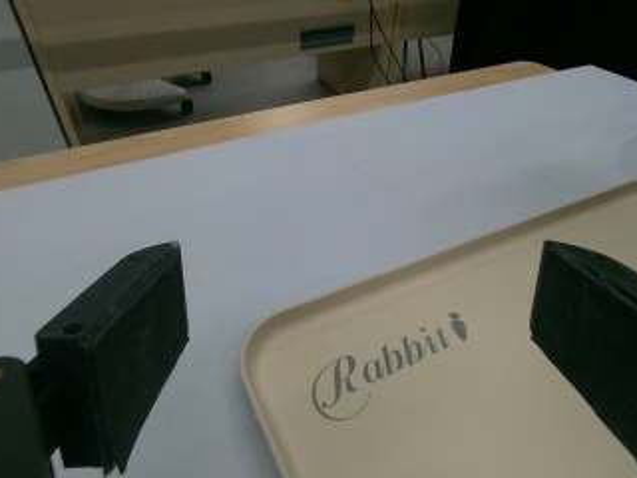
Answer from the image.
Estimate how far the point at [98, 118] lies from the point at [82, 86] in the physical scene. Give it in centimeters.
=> about 53.7cm
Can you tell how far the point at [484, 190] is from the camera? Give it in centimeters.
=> about 36.4cm
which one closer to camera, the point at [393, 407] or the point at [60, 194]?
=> the point at [393, 407]
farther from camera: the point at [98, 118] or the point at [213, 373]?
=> the point at [98, 118]
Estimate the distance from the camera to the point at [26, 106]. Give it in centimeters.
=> about 113.5cm
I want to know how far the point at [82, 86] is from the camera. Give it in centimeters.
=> about 122.0cm
